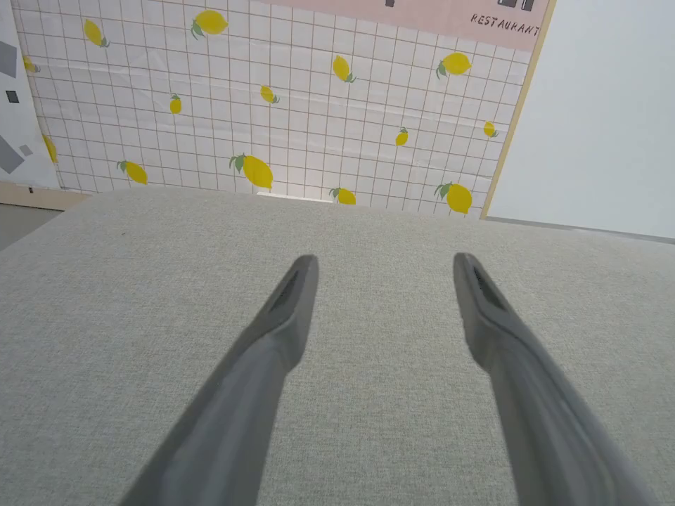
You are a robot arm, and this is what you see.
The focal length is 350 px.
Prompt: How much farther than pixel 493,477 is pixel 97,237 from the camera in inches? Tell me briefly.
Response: About 7.2 in.

